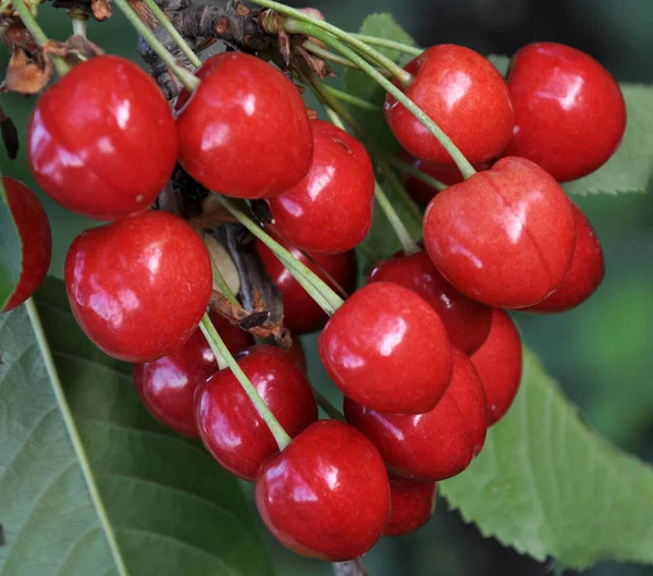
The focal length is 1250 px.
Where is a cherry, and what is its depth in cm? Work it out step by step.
Pixel: (101, 138)
Edges: (97, 219), (108, 56)
Span in pixels = sqrt((108 - 97)**2 + (219 - 56)**2) = 163 px
True span ~ 2.2 cm
Depth = focal length * true span / span in pixels = 1250 * 2.2 / 163 = 16.9 cm
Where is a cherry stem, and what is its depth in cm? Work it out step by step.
Pixel: (352, 121)
Edges: (312, 71), (415, 252)
Span in pixels = sqrt((415 - 312)**2 + (252 - 71)**2) = 208 px
True span ~ 3.6 cm
Depth = focal length * true span / span in pixels = 1250 * 3.6 / 208 = 21.6 cm
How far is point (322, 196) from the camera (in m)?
0.19
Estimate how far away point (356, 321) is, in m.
0.19
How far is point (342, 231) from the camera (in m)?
0.20
